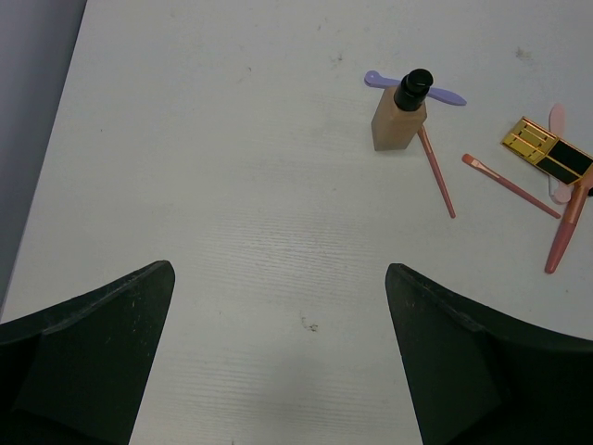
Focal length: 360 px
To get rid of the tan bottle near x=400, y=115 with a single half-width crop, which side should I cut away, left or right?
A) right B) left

A) right

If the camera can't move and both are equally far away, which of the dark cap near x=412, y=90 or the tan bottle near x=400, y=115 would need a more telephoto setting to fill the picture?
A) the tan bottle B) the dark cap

B) the dark cap

